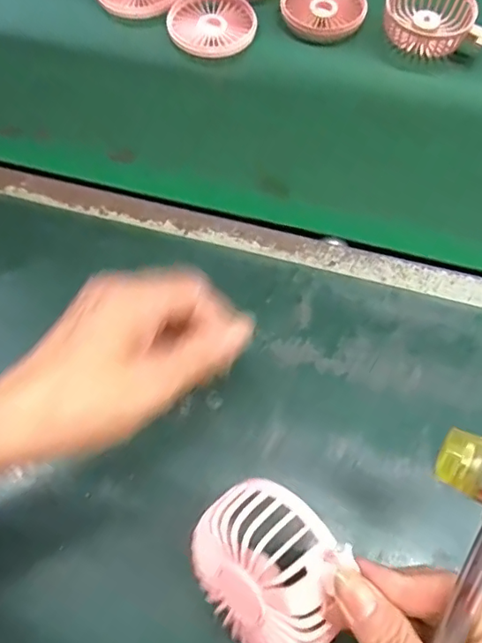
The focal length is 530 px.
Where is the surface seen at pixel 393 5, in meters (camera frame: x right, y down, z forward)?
(0.152, -0.316, 0.515)

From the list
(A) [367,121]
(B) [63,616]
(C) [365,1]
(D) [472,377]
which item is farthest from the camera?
(C) [365,1]

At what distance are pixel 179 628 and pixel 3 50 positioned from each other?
0.505m

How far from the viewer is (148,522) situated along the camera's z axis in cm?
34.8

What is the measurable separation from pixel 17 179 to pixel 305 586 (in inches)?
15.20

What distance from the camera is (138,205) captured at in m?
0.445

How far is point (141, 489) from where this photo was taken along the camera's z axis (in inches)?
14.00

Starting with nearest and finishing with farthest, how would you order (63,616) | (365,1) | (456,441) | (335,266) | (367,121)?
1. (456,441)
2. (63,616)
3. (335,266)
4. (367,121)
5. (365,1)

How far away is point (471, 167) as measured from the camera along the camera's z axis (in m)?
0.462

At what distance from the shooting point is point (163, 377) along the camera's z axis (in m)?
0.248

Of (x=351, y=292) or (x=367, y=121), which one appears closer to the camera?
(x=351, y=292)

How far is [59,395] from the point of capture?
238 mm

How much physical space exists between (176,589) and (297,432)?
12.3cm

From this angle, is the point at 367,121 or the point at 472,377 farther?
the point at 367,121

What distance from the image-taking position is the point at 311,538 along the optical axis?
253 millimetres

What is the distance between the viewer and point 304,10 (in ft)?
1.750

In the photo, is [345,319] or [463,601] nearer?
[463,601]

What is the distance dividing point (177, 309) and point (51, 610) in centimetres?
20.9

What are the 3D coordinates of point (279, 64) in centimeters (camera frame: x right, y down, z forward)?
(3.8, -25.6, 51.9)

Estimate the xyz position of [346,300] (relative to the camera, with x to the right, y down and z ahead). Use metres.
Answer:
(0.080, -0.016, 0.397)

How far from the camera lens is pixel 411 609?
22.4 centimetres

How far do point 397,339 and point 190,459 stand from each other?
172 mm

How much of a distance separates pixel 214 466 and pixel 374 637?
0.531 feet
